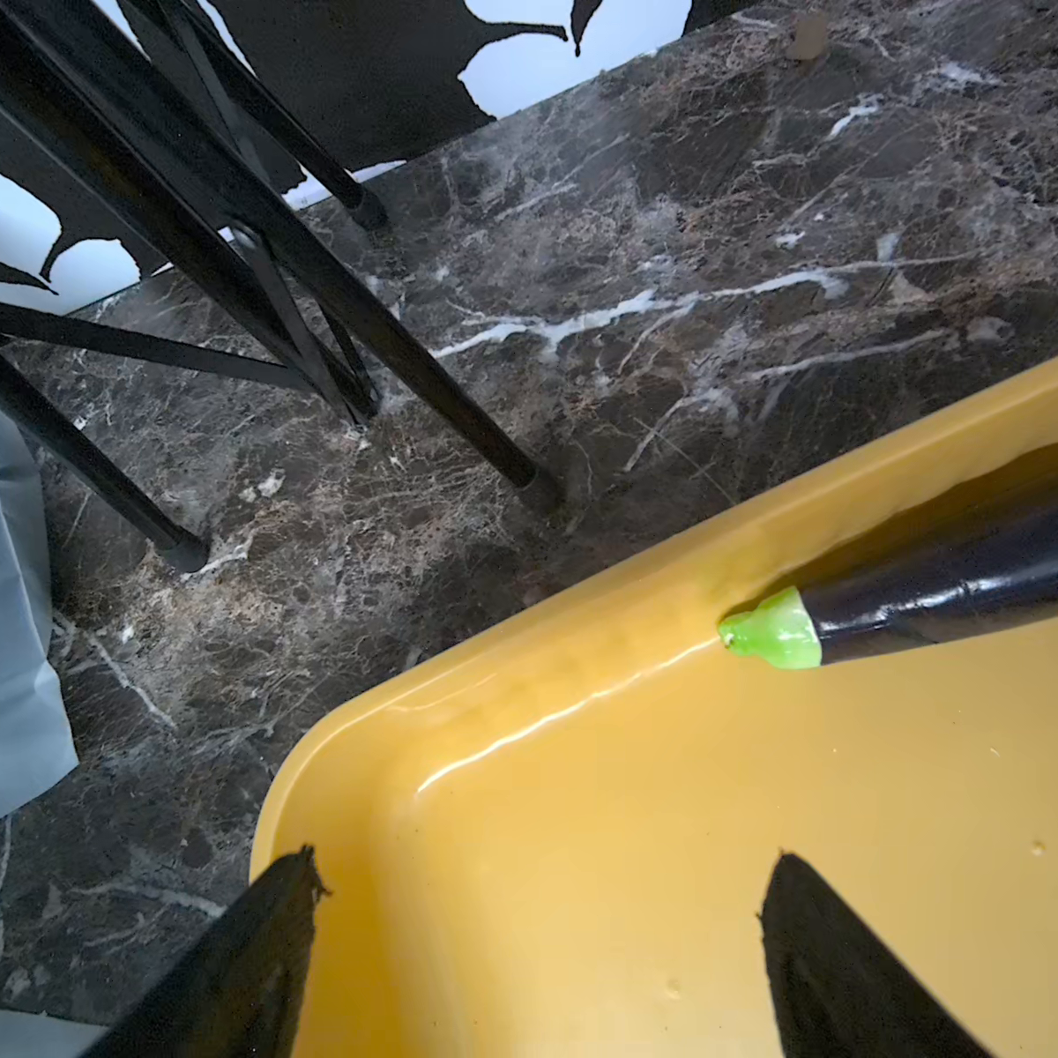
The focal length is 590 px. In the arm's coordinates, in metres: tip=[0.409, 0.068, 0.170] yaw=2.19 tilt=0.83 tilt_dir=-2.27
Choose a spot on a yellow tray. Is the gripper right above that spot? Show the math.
Yellow tray: pixel (609, 825)
Going straight down, the gripper lands at: (639, 812)
Offset right in the image ≈ -0.012 m
Offset up in the image ≈ -0.005 m
Image right, in the arm's axes = (cos(yaw), sin(yaw)) = (cos(2.19), sin(2.19)) = (-0.580, 0.814)
Image up, in the arm's axes = (-sin(yaw), cos(yaw)) = (-0.814, -0.580)
Move = offset right * image right + offset up * image up = -0.012 * (-0.580, 0.814) + (-0.005) * (-0.814, -0.580) = (0.011, -0.007) m
Target = tip + move = (0.409, 0.068) + (0.011, -0.007) = (0.420, 0.061) m
Distance to move = sqrt(0.011^2 + (-0.007)^2) = 0.013 m
Lined up (within 0.02 m)? 0.013 < 0.02, so yes
